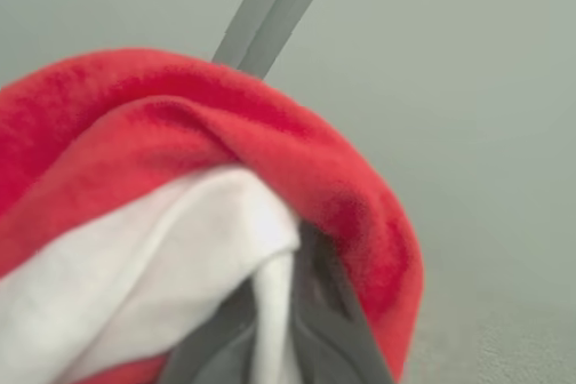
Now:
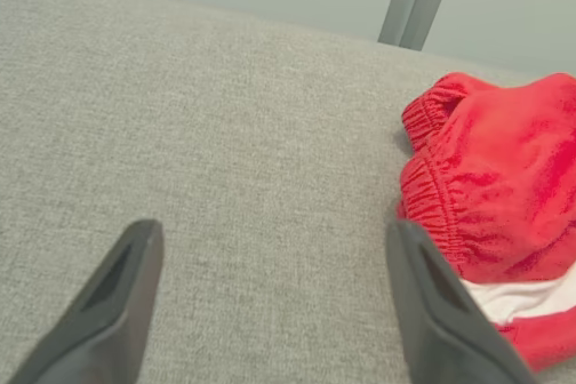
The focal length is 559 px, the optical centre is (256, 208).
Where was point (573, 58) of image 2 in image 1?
[381, 168]
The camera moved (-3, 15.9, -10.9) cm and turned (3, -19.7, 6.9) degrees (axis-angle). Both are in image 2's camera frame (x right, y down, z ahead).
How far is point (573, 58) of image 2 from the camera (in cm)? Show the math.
Same point in image 1: (381, 168)
Lens distortion: small
With the camera's turn undone = (381, 168) rotated by (-3, 19.7, -6.9) degrees = (603, 164)
Parallax in y = 164 − 58 = 106 px
Pixels from centre = 164 − 208 = -44 px
Depth = (focal length × move down − pixels from centre × move ahead) / parallax = (559 × 15.9 − (-44) × (-10.9)) / 106 = (8888.1 − 479.6) / 106 = 8408.5 / 106 = 79.3 cm
